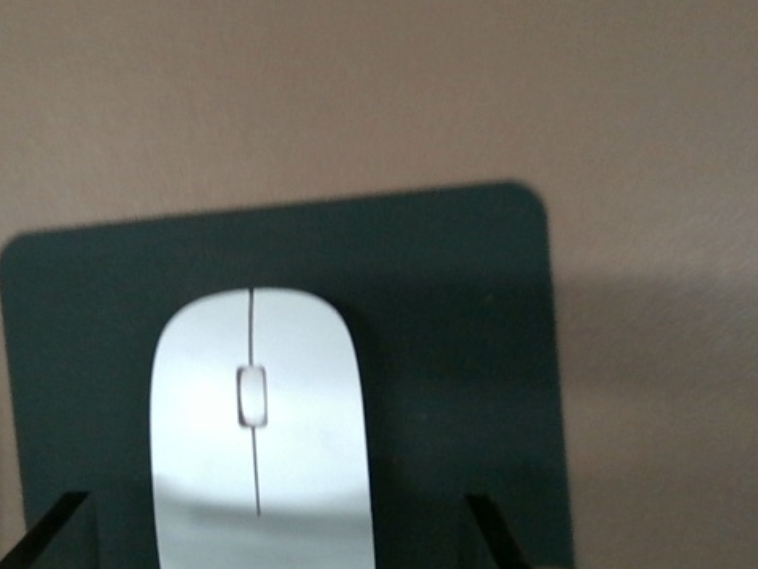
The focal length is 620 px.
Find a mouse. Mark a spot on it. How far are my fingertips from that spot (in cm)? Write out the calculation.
Where the fingertips would meet: at (278, 530), depth ≈ 16.4 cm
Mouse: at (257, 410), depth ≈ 15.9 cm
Ahead = object depth − fingertip depth = 15.9 − 16.4 = -0.5 cm
Right of the fingertips ≈ -0.5 cm
Down from the fingertips ≈ -3.3 cm
Distance = √(ahead² + right² + down²) = √((-0.5)² + (-0.5)² + (-3.3)²) = 3.4 cm
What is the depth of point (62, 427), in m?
0.185
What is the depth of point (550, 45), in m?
0.174
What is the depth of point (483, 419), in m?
0.178
